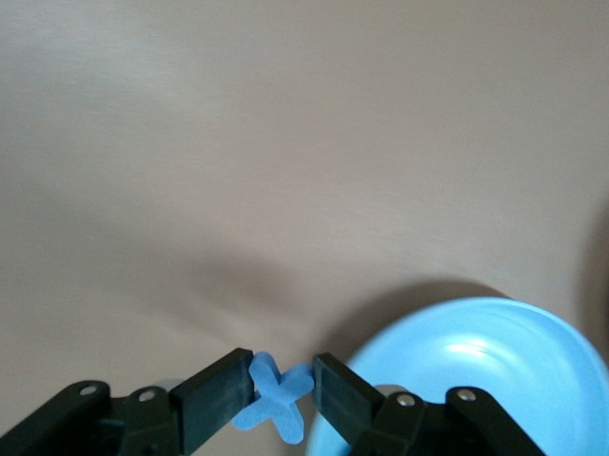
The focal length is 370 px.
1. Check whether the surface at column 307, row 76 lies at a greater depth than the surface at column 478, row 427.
yes
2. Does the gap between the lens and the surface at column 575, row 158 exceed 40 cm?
no
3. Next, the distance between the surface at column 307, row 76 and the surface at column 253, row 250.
10.1 cm
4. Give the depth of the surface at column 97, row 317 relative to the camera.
20.2 cm
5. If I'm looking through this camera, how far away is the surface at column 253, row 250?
21.0 cm
